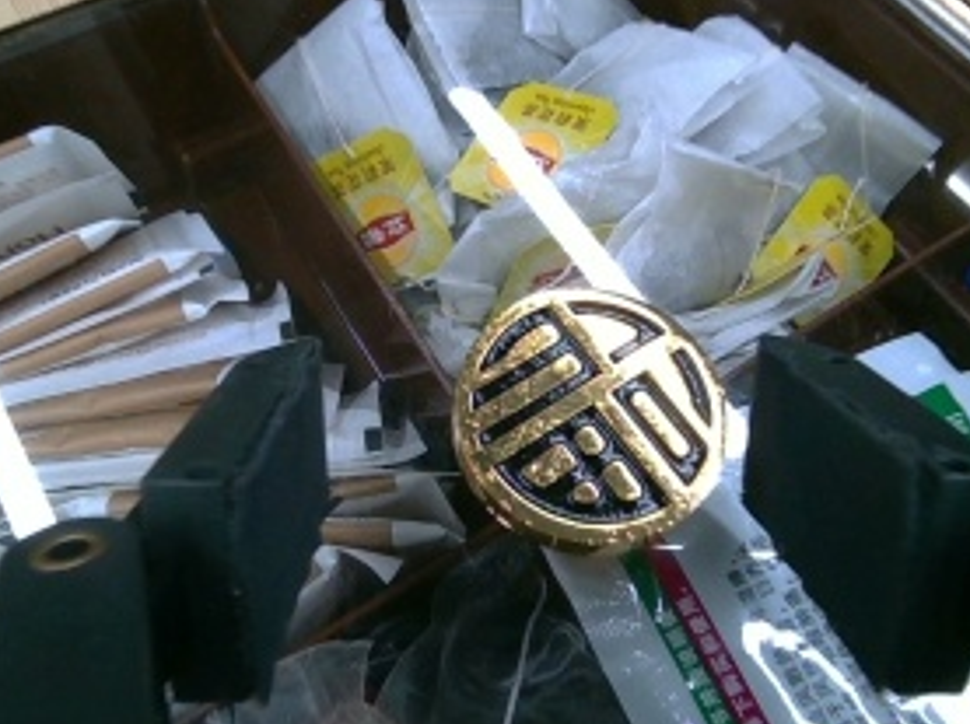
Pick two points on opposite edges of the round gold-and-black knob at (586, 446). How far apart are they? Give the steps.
True span ≈ 3.3 cm
Opposite edges: (578, 547), (599, 293)
Apparent span = √((599 - 578)² + (547 - 293)²) = 255 px
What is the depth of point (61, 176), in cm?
14.8
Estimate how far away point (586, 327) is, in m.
0.090
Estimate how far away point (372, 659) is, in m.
0.107
